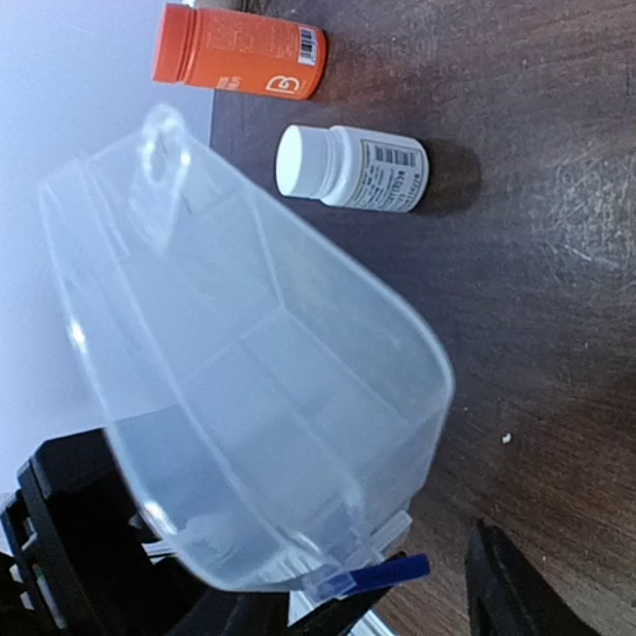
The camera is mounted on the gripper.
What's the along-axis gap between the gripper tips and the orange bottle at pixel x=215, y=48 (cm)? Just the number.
22.0
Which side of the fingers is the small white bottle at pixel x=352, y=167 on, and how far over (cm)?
0.9 left
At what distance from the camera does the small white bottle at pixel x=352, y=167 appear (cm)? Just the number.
17.9
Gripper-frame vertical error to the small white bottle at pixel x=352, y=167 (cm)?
6.1 up
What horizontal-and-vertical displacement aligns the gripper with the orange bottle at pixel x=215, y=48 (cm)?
9.4 left; 12.3 up
